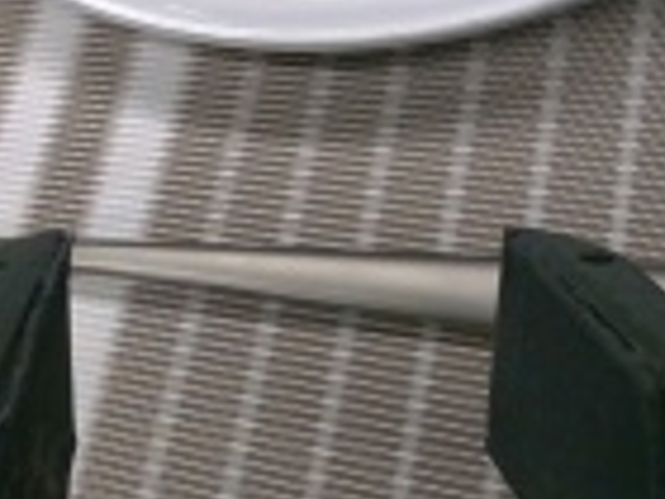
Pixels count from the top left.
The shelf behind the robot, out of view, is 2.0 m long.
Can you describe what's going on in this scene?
Two dark gripper fingers are on either side of a slim, silvery metal piece that looks like a utensil handle. Beneath it is a woven brown and white striped surface, and the rounded edge of something white, likely a plate, is at the top.
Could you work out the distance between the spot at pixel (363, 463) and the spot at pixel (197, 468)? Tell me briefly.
It comes to 2.6 cm.
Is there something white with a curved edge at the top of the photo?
Yes, a white object with a curved rim shows at the top.
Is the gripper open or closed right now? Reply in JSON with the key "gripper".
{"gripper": "open"}
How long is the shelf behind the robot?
The shelf behind the robot is 2.0 m long.
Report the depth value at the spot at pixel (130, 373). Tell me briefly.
Looks like 16.8 cm.
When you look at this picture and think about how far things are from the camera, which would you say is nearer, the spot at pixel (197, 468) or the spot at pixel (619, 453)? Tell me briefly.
I'd say the spot at pixel (619, 453).
